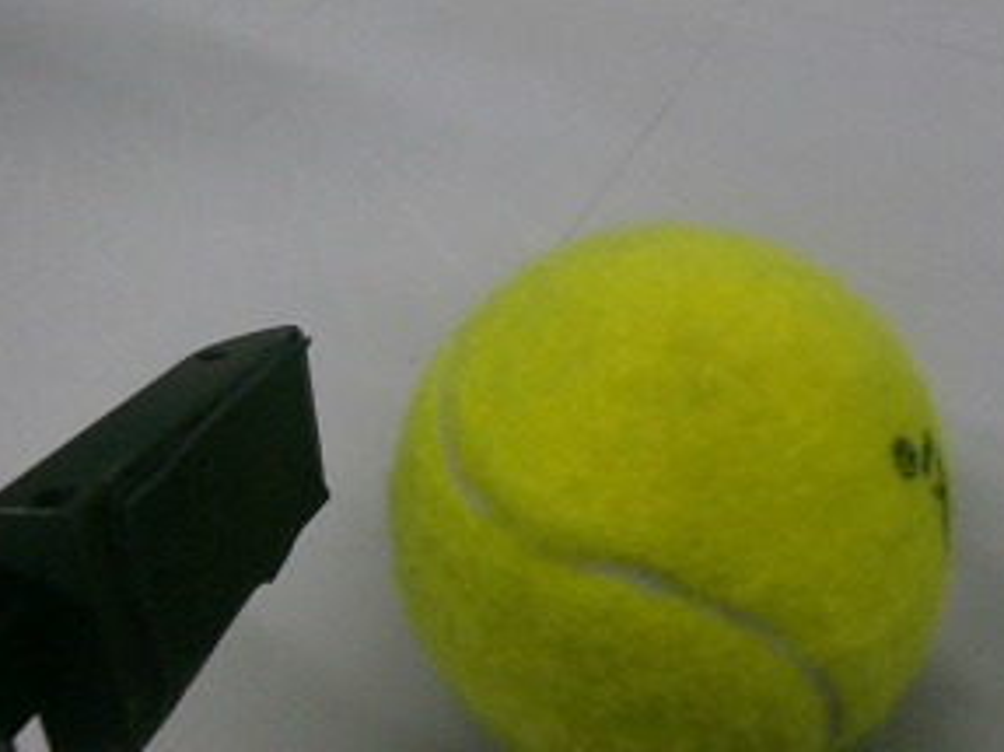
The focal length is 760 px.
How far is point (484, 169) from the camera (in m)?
0.182
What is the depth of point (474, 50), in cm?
21.3
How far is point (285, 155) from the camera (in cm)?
18.7
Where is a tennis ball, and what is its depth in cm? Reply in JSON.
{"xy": [669, 480], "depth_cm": 6.4}
